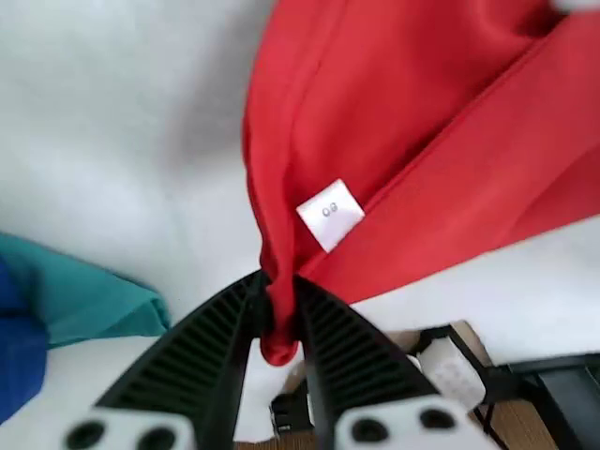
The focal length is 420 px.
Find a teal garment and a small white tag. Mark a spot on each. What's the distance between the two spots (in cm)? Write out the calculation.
Teal garment: at (82, 302), depth ≈ 18.8 cm
Small white tag: at (332, 213), depth ≈ 16.5 cm
Offset in the image plane ≈ 11.6 cm
Depth offset = 18.8 - 16.5 = 2.3 cm
Total distance = sqrt(offset in the image plane^2 + depth offset^2) = sqrt(11.6^2 + 2.3^2) = 11.8 cm
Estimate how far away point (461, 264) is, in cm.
21.9
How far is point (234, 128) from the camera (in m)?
0.164
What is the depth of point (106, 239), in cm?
18.7
